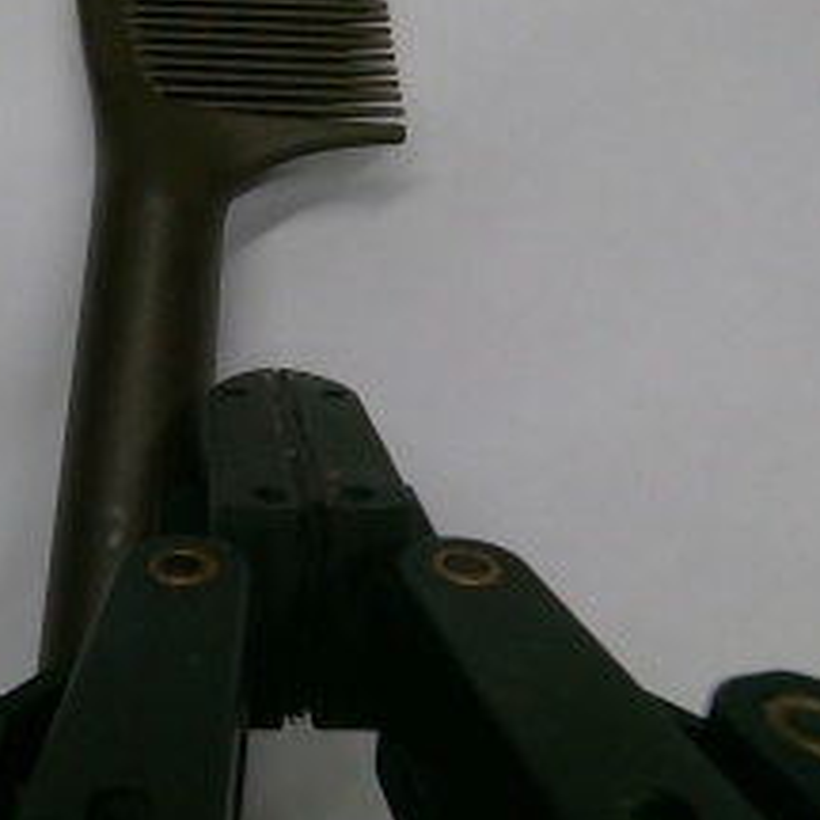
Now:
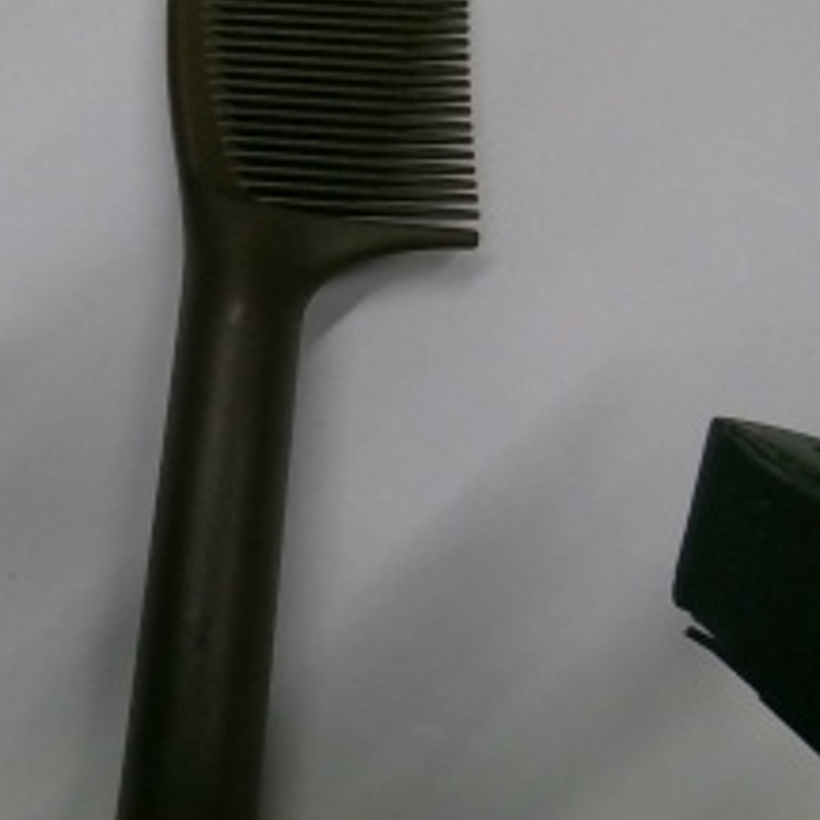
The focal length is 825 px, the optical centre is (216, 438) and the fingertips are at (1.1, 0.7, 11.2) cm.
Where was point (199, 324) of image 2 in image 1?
[115, 210]
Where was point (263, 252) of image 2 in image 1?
[182, 148]
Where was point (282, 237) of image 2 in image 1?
[203, 135]
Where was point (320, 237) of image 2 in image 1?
[243, 136]
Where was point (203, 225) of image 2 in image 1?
[117, 124]
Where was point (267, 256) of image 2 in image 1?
[187, 152]
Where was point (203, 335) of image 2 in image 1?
[120, 220]
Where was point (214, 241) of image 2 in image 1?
[129, 137]
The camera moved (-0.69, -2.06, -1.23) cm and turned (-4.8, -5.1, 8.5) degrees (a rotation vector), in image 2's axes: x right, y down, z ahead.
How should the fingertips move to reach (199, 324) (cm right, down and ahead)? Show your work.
Match in image 1: (115, 210)
Lens distortion: small
Corrected for the turn = (115, 210) rotated by (4.8, 5.1, -8.5) degrees = (149, 149)
Parallax in y = 149 - 324 = -175 px
Pixels from centre = 149 - 438 = -289 px
Depth = (focal length · move down - pixels from centre · move ahead) / parallax = (825 · (-2.06) - (-289) · (-1.23)) / (-175) = (-1699.5 - 355.47) / (-175) = -2054.97 / (-175) = 11.7 cm
Right of the camera = (x - centre x) · depth / focal length = (199 - 216) · 11.7 / 825 = -0.2 cm
Down from the camera = (y - centre y) · depth / focal length = (324 - 438) · 11.7 / 825 = -1.6 cm
From the fingertips = (right, down, depth) - fingertips = (-0.2, -1.6, 11.7) - (1.1, 0.7, 11.2) = (-1.3, -2.3, 0.5) cm
Would closing now pinch that exact spot? no
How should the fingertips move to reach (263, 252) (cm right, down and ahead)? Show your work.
Match in image 1: (182, 148)
Lens distortion: small
Corrected for the turn = (182, 148) rotated by (4.8, 5.1, -8.5) degrees = (206, 72)
Parallax in y = 72 - 252 = -180 px
Pixels from centre = 72 - 438 = -366 px
Depth = (focal length · move down - pixels from centre · move ahead) / parallax = (825 · (-2.06) - (-366) · (-1.23)) / (-180) = (-1699.5 - 450.18) / (-180) = -2149.68 / (-180) = 11.9 cm
Right of the camera = (x - centre x) · depth / focal length = (263 - 216) · 11.9 / 825 = 0.7 cm
Down from the camera = (y - centre y) · depth / focal length = (252 - 438) · 11.9 / 825 = -2.7 cm
From the fingertips = (right, down, depth) - fingertips = (0.7, -2.7, 11.9) - (1.1, 0.7, 11.2) = (-0.4, -3.4, 0.7) cm
Would closing now pinch that exact spot? no
